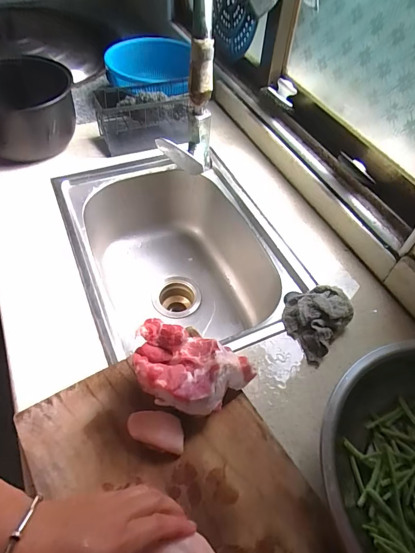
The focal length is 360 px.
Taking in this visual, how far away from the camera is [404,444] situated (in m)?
0.438

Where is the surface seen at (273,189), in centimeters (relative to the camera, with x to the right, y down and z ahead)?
(13.7, -18.1, 75.8)

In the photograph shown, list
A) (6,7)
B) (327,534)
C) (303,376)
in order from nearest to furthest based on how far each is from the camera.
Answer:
1. (327,534)
2. (303,376)
3. (6,7)

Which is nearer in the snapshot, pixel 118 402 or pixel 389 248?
pixel 118 402

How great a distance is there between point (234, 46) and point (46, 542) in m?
1.006

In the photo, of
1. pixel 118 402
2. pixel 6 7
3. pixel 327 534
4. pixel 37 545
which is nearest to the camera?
pixel 37 545

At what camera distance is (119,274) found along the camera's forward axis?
82.9 cm

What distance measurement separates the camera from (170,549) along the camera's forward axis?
30.3 centimetres

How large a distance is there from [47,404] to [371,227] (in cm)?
55.3

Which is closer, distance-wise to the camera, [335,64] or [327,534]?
[327,534]

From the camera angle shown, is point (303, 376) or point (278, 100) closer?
point (303, 376)

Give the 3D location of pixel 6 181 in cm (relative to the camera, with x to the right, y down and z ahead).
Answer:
(-40.8, -19.2, 73.4)

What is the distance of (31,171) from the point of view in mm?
711

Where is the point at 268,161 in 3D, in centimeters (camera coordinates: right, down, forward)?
(13.5, -25.3, 79.8)

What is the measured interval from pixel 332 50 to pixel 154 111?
0.359 metres

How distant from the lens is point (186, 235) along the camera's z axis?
2.903 ft

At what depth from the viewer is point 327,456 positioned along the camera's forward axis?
1.203 ft

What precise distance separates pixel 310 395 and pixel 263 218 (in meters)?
0.346

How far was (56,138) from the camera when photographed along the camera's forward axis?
69.7 cm

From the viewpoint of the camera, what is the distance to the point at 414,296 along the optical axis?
0.561m

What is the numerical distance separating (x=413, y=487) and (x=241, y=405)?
203 mm

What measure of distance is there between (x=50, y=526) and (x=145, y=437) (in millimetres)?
129

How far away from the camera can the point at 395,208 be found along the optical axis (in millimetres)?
630
